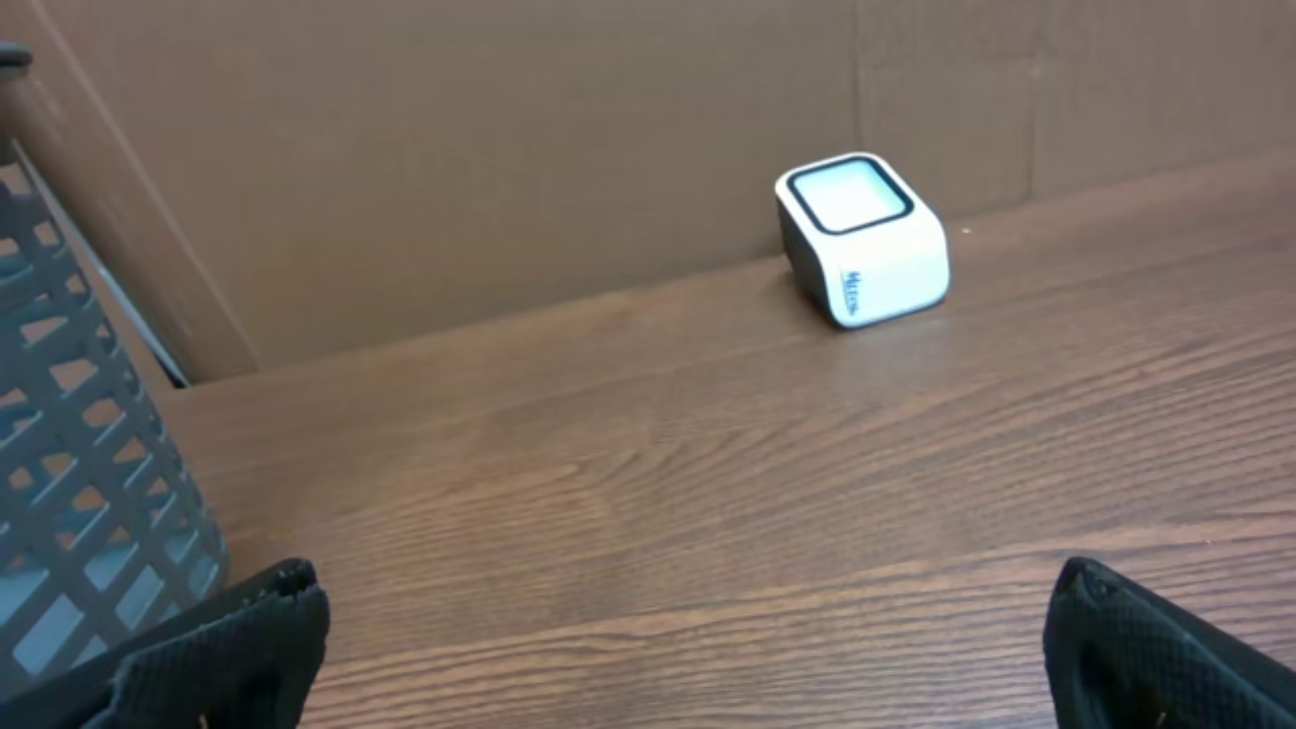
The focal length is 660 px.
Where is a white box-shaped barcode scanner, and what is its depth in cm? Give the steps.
Pixel: (865, 250)
Endpoints: (791, 257), (935, 217)
Apparent size = sqrt((935 - 791)^2 + (257 - 217)^2) = 149 px
Actual size: about 10.3 cm
Depth = focal length * actual size / apparent size = 660 * 10.3 / 149 = 45.6 cm
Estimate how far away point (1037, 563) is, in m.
0.274
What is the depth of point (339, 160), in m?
0.591
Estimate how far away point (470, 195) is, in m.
0.603
